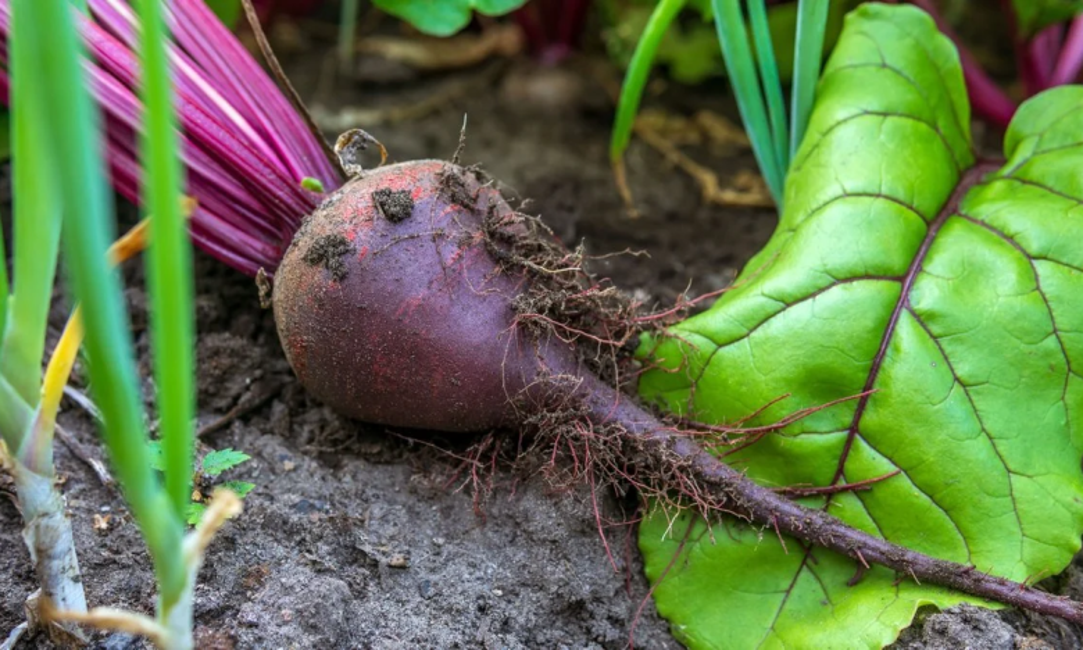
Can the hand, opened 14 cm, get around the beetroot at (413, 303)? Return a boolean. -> true
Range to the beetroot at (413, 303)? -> 31.1 cm or so.
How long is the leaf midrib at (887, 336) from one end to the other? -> I'd say 14.2 cm.
